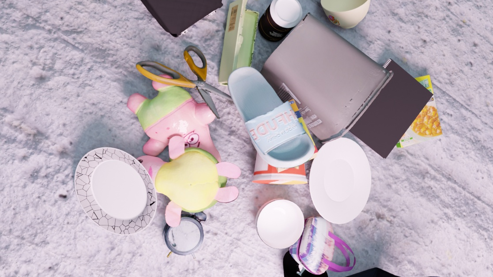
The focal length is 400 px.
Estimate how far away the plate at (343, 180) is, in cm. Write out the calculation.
Edges: (340, 137), (339, 224)
Physical span across the view ≈ 21.0 cm
Span in pixels = √((340 − 339)² + (224 − 137)²) = 87 px
Distance = focal length × physical span ÷ span in pixels = 400 × 21.0 ÷ 87 = 96.6 cm
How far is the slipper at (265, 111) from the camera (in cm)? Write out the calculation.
Edges: (238, 68), (297, 166)
Physical span across the view ≈ 22.5 cm
Span in pixels = √((297 − 238)² + (166 − 68)²) = 114 px
Distance = focal length × physical span ÷ span in pixels = 400 × 22.5 ÷ 114 = 78.9 cm
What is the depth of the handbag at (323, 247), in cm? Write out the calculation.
Edges: (306, 218), (349, 271)
Physical span across the view ≈ 16.1 cm
Span in pixels = √((349 − 306)² + (271 − 218)²) = 68 px
Distance = focal length × physical span ÷ span in pixels = 400 × 16.1 ÷ 68 = 94.7 cm
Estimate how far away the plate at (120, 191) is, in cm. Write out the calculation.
Edges: (115, 148), (115, 233)
Physical span across the view ≈ 17.4 cm
Span in pixels = 233 − 148 = 85 px
Distance = focal length × physical span ÷ span in pixels = 400 × 17.4 ÷ 85 = 81.9 cm
